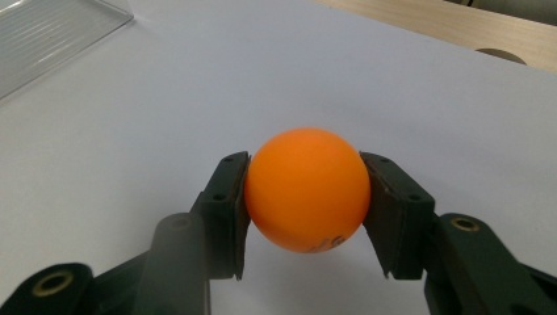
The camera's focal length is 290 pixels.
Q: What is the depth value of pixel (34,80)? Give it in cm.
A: Approximately 25.0 cm.
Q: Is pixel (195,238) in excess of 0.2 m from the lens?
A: No
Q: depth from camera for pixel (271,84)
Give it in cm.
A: I'd estimate 22.0 cm.
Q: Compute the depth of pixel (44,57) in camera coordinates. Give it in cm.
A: Roughly 26.7 cm from the viewpoint.
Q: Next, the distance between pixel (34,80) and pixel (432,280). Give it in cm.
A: Around 32.6 cm.
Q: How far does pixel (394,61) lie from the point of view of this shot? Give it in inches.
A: 8.8 in or so.
